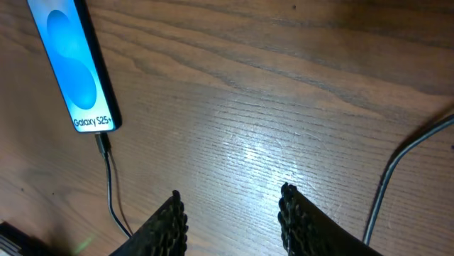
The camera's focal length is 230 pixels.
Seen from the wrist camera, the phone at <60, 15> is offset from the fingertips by 17cm to the left.
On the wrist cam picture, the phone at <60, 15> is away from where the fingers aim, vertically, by 8cm up.
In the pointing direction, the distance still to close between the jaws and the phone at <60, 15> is 18cm.
